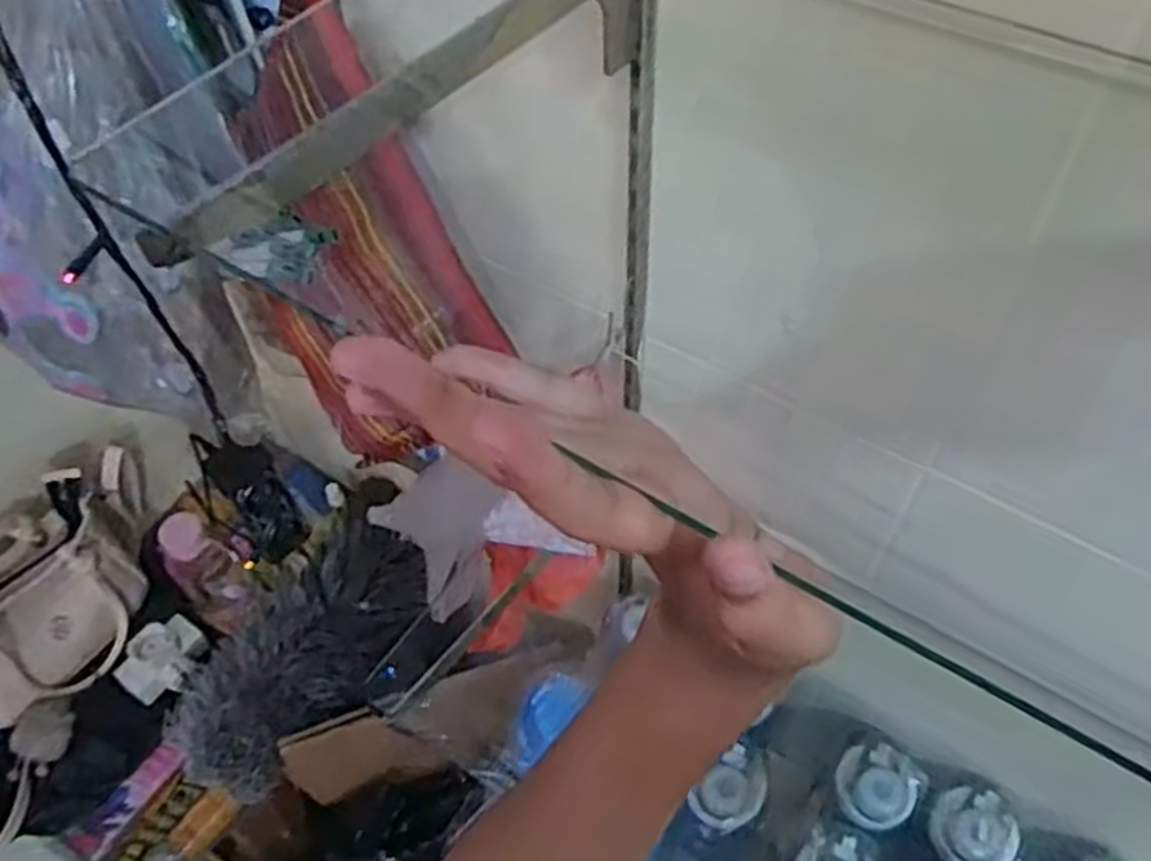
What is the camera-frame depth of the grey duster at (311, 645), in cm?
101.3
